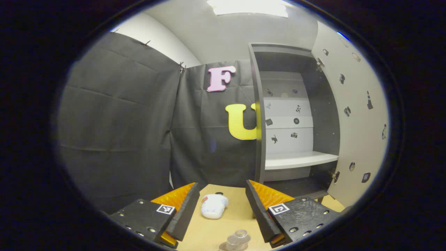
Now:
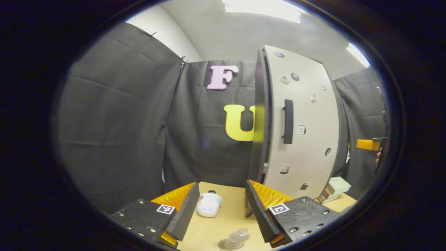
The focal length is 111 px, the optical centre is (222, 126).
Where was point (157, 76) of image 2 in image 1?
[157, 83]
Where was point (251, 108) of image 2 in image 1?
[252, 105]
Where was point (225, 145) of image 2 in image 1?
[229, 145]
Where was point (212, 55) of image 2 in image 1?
[210, 58]
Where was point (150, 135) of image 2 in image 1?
[155, 140]
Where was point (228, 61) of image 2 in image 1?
[225, 63]
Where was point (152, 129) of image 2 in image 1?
[156, 135]
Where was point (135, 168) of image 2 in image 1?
[141, 173]
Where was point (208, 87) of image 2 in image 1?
[208, 89]
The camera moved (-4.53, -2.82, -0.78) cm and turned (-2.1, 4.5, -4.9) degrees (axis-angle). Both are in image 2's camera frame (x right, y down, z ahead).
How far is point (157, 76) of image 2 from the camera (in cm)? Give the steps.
Same point in image 1: (157, 83)
Lens distortion: too large to triangulate
Depth by eye ≈ 80.0 cm
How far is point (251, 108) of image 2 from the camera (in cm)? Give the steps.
Same point in image 1: (252, 105)
Lens distortion: small
Without the rotation = (252, 105) rotated by (2.1, -4.5, 4.9) degrees = (245, 103)
Disparity in x = 245 - 251 = -6 px, too small to triangulate
Depth by eye ≈ 89.0 cm
